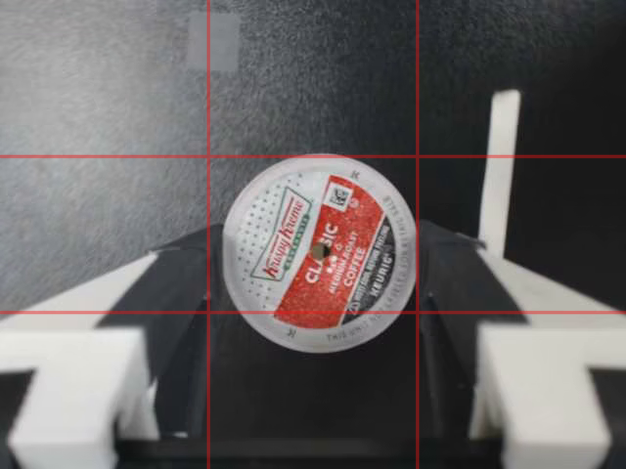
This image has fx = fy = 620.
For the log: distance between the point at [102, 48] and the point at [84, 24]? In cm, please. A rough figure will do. 1 centimeter
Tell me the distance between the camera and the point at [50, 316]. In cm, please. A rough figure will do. 8 centimeters
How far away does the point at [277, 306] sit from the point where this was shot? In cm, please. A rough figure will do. 13 centimeters
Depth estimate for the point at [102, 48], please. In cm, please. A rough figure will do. 21 centimeters
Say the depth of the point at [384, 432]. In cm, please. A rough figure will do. 22 centimeters
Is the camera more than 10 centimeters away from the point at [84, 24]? yep
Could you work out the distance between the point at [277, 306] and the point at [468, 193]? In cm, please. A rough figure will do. 11 centimeters
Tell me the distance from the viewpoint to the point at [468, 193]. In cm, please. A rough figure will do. 22 centimeters
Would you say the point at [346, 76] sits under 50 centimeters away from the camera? yep
